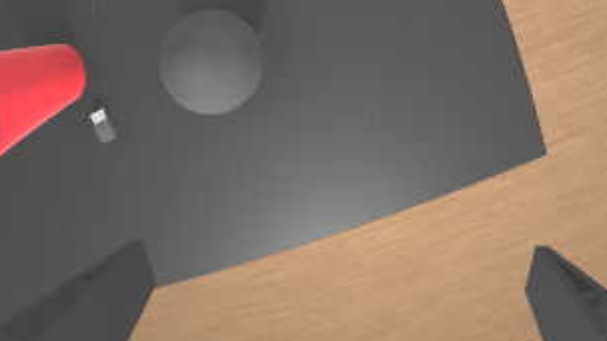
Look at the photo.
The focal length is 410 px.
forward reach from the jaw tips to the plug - 187 millimeters
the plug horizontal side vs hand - left
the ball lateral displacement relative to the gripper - left 78 millimeters
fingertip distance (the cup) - 242 millimeters
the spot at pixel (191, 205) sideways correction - left 139 millimeters
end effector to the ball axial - 131 millimeters
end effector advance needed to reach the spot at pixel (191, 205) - 197 millimeters
